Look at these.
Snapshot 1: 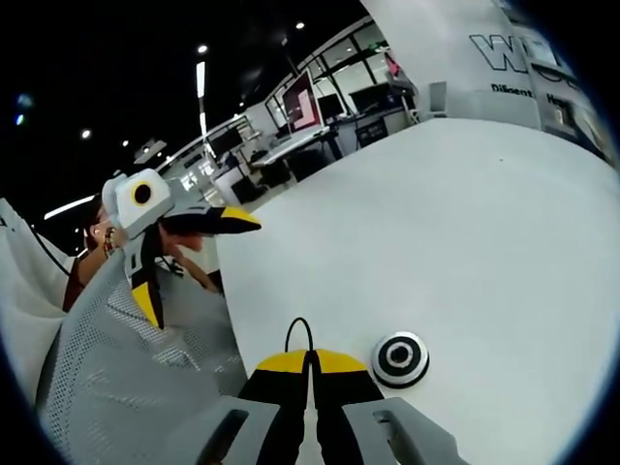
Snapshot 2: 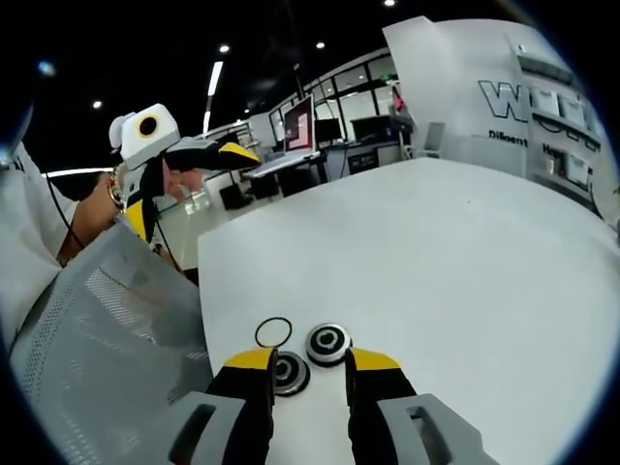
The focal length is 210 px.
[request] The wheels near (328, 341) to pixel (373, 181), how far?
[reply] 0.595 meters
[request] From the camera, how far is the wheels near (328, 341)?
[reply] 0.168 meters
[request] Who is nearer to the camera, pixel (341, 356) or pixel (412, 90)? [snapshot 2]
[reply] pixel (341, 356)
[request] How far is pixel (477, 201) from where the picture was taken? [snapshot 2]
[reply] 0.375 meters
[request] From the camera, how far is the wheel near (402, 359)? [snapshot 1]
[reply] 0.117 meters
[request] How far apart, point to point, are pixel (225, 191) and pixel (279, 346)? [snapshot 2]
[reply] 3.708 meters
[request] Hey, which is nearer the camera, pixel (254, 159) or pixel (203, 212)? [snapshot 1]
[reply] pixel (203, 212)
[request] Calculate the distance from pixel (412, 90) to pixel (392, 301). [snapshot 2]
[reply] 2.524 meters
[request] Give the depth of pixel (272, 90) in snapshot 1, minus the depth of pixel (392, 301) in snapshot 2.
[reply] 3.701 meters
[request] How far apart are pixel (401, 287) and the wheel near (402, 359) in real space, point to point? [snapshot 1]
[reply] 0.083 meters
